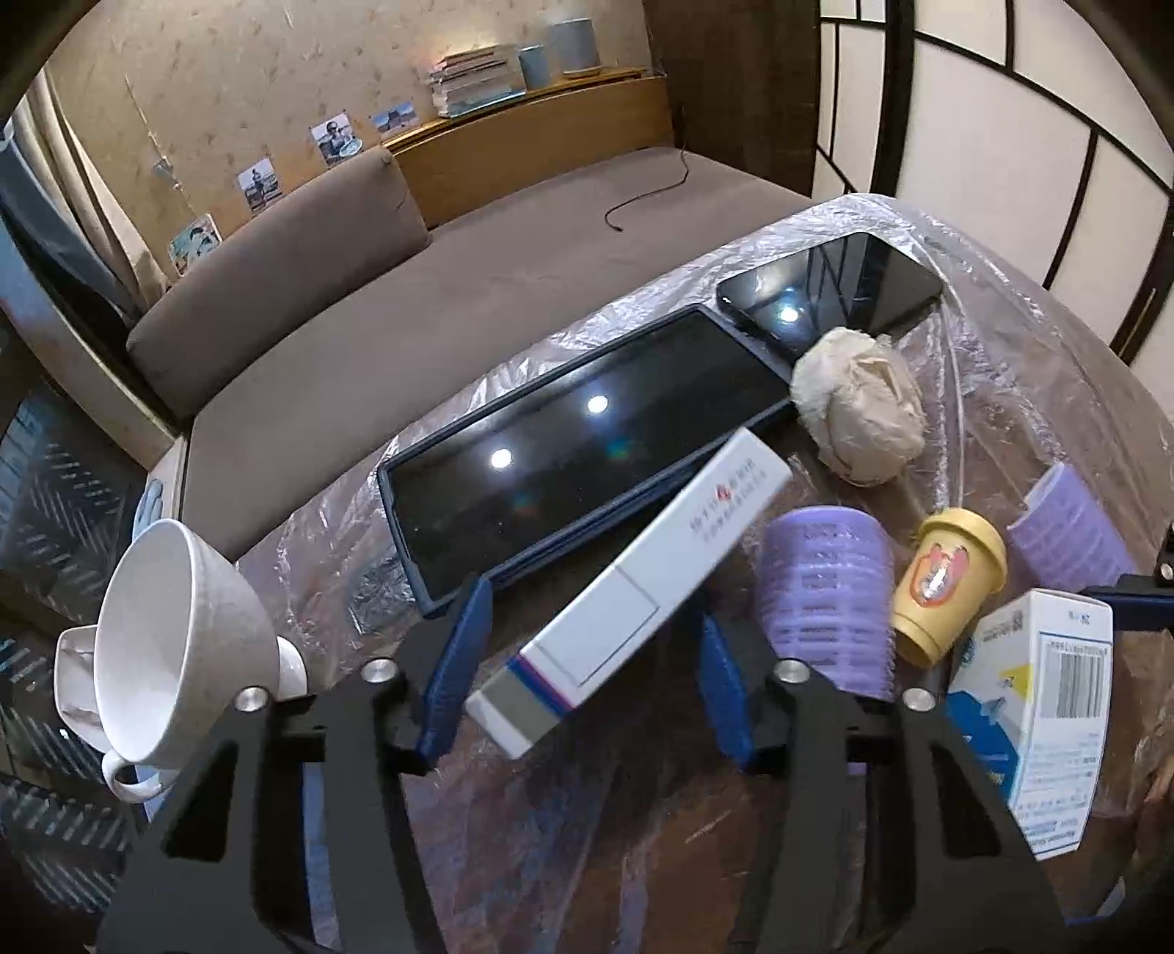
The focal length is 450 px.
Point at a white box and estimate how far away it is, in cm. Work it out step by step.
Pixel: (625, 604)
Edge pixels: (607, 568), (661, 623)
Apparent span = √((661 - 607)² + (623 - 568)²) = 77 px
Actual span ≈ 1.5 cm
Depth = focal length × actual span / apparent span = 450 × 1.5 / 77 = 8.8 cm
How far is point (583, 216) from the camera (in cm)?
104.2
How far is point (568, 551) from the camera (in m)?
0.14
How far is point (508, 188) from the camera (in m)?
1.22
